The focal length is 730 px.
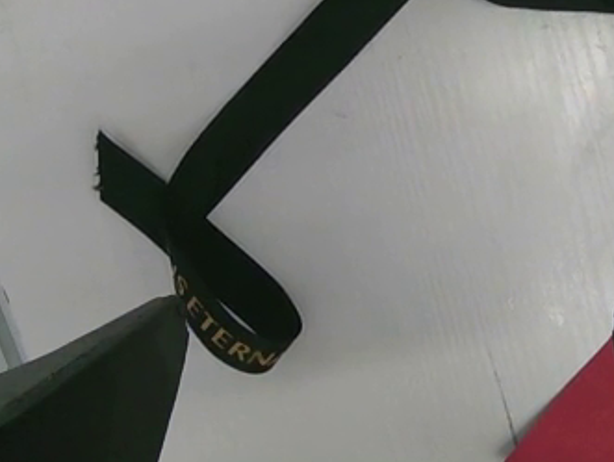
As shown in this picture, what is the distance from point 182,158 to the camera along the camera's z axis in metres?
0.320

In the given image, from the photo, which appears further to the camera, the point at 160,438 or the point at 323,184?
the point at 323,184

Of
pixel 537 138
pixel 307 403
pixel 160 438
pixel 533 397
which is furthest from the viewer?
pixel 307 403

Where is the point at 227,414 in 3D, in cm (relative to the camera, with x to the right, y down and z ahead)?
(-3.6, 8.4, 34.2)

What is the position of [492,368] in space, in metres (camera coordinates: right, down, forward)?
(0.081, 0.060, 0.312)

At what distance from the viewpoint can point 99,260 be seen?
1.112 feet

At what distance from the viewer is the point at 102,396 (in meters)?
0.115

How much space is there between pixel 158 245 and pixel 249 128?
6.7 cm

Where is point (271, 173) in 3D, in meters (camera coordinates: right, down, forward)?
(-0.014, -0.024, 0.314)

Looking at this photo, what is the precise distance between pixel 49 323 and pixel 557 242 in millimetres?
232

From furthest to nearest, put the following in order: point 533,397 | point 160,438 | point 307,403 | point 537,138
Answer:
1. point 307,403
2. point 533,397
3. point 537,138
4. point 160,438

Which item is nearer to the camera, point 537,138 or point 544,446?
point 537,138

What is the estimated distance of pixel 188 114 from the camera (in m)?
0.317

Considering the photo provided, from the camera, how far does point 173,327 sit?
0.489ft

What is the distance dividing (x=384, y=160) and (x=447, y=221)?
0.121 ft

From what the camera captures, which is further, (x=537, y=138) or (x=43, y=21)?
(x=43, y=21)

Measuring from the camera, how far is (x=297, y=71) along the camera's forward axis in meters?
0.302

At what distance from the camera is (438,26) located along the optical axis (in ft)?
0.944

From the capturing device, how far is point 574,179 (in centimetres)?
28.8

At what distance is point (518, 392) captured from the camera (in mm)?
311

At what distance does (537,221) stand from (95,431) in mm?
225

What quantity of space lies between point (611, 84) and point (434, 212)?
0.088 meters

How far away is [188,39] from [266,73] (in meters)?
0.036
